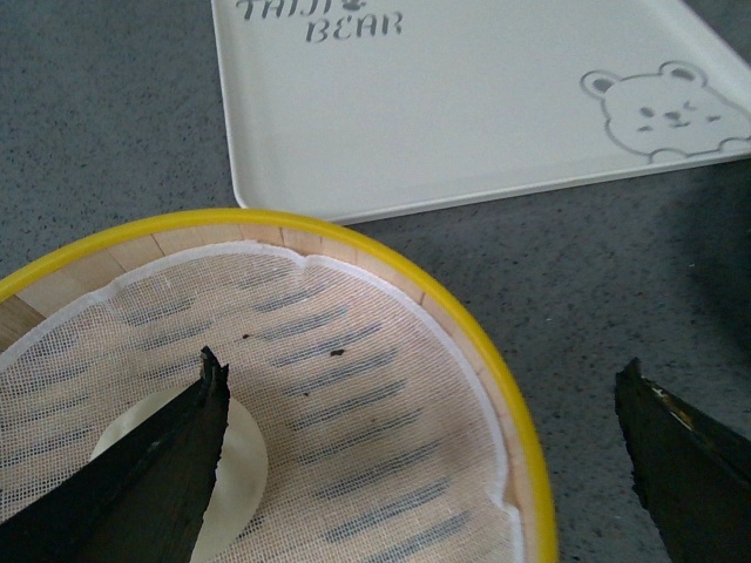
Moving straight along its axis, the tool tip reaches the level of the white tray seen at (473, 100) after 27 cm.
Right now, the yellow-rimmed wooden steamer basket seen at (418, 522) is 9 cm from the gripper tips.
To line the gripper up with the white tray seen at (473, 100) in its own frame, it must move 2 cm up.
For alignment with the white tray seen at (473, 100), the direction of travel is right.
